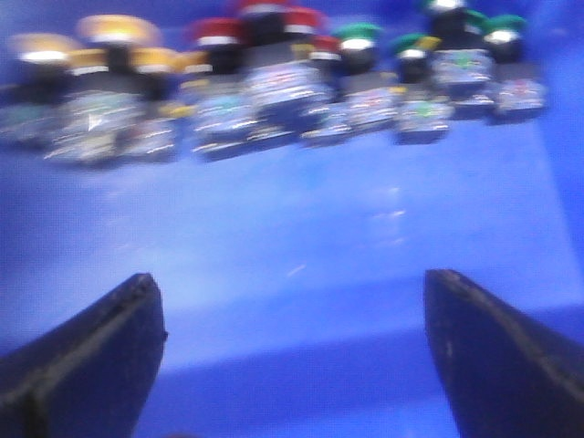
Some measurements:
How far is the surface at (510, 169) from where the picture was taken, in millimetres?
around 348 millimetres
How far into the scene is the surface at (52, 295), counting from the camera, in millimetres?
around 299 millimetres
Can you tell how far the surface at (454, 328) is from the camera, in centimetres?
around 9.7 centimetres
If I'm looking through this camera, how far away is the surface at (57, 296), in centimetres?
around 29.9 centimetres
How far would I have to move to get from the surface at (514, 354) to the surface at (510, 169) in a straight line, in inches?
around 12.0 inches
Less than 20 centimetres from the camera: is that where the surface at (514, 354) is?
yes
